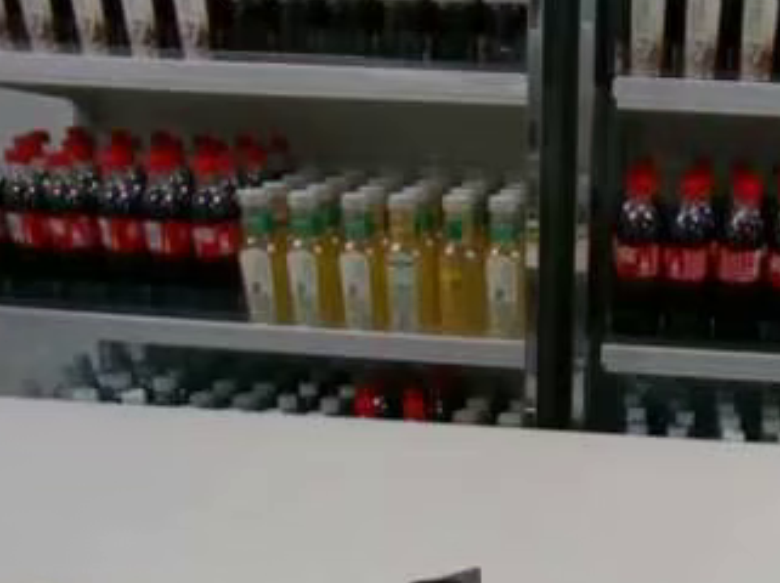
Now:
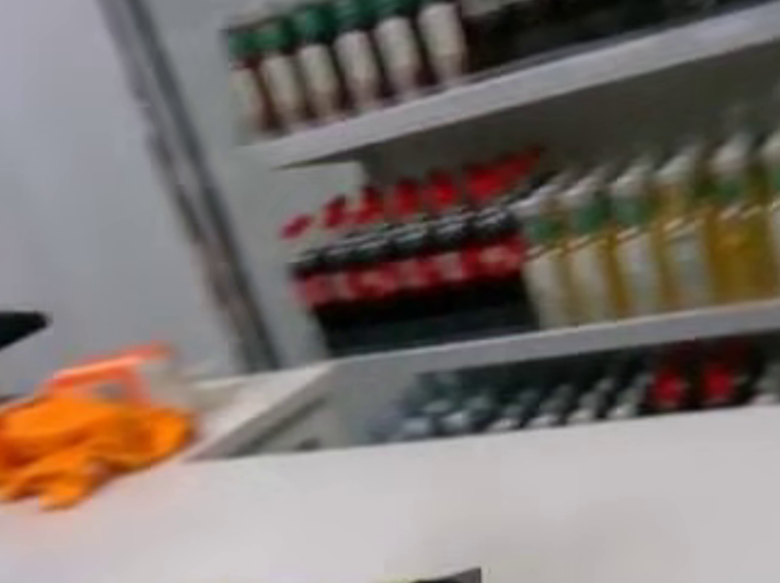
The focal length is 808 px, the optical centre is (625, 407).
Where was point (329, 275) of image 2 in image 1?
[4, 212]
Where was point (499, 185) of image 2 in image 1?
[227, 167]
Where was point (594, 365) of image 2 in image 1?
[297, 368]
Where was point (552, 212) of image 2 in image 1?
[278, 208]
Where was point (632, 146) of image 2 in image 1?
[378, 166]
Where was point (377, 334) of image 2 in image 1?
[52, 288]
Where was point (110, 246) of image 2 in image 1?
out of view
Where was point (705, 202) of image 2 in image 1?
[430, 235]
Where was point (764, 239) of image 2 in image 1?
[479, 281]
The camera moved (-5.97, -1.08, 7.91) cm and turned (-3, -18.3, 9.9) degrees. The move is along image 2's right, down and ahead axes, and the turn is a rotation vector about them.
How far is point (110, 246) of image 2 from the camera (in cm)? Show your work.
In image 1: out of view, so can't triangulate
Depth ≈ 219.7 cm
